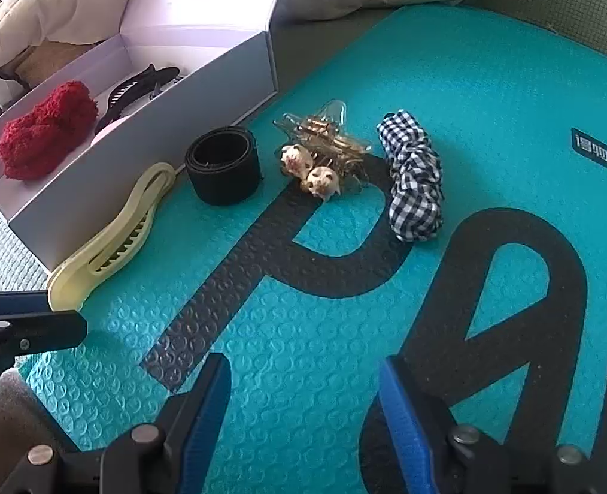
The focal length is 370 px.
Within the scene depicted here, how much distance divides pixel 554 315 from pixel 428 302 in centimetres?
6.7

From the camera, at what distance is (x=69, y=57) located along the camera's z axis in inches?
13.85

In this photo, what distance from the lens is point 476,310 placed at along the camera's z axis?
0.512 ft

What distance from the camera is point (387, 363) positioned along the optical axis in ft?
0.364

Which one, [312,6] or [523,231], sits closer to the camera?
[523,231]

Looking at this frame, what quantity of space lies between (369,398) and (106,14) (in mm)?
451

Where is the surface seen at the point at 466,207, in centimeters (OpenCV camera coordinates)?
(9.2, -2.3, 19.4)

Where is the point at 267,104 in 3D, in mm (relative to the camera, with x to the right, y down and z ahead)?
(-29, -117, 285)

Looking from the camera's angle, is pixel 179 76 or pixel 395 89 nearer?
pixel 395 89

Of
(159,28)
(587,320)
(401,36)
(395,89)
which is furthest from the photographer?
(401,36)

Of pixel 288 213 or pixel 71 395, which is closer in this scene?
pixel 71 395

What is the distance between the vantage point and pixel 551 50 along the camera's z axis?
332 millimetres

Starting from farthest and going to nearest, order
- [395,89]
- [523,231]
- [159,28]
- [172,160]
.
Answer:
1. [159,28]
2. [395,89]
3. [172,160]
4. [523,231]

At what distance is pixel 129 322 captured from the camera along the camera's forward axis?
16.8 cm

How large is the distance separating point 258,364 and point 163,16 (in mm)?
345

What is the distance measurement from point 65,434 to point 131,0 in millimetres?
431

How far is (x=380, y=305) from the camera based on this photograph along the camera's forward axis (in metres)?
0.164

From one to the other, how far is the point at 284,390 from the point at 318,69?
27.6 cm

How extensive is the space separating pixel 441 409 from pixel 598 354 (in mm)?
116

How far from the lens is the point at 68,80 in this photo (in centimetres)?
31.6

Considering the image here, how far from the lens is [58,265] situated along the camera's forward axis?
0.184 meters

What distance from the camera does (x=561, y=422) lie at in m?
0.117

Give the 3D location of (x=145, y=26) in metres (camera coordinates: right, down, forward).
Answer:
(-0.168, -0.239, 0.317)
